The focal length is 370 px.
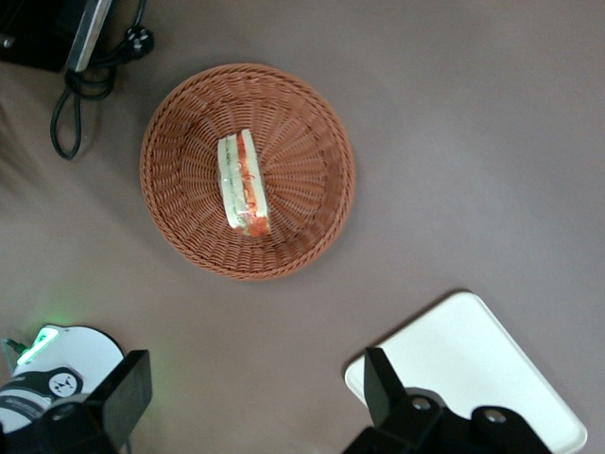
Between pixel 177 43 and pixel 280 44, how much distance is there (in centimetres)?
14.5

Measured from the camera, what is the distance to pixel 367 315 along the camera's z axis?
60.4 centimetres

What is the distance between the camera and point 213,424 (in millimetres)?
689

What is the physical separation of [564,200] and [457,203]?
6.03 inches

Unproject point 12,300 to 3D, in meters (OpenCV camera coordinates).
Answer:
(-0.515, 0.121, 0.643)

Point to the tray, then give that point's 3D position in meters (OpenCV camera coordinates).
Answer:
(492, 360), at (0.312, 0.215, 0.608)

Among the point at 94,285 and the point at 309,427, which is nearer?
the point at 94,285

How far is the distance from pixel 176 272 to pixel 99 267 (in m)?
0.13

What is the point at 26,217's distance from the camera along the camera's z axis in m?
0.60

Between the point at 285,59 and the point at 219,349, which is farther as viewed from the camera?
the point at 219,349

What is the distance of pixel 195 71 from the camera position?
1.696ft

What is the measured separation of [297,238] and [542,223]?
0.36m

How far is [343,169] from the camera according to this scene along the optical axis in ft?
1.60

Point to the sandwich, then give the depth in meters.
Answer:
[242,183], 0.455 meters

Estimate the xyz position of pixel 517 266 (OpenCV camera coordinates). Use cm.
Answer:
(32.8, 5.3, 56.2)

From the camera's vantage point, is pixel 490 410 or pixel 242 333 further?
pixel 242 333

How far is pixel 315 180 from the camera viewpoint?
53.4 centimetres

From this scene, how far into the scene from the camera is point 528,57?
1.584ft

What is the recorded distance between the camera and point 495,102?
50.1cm
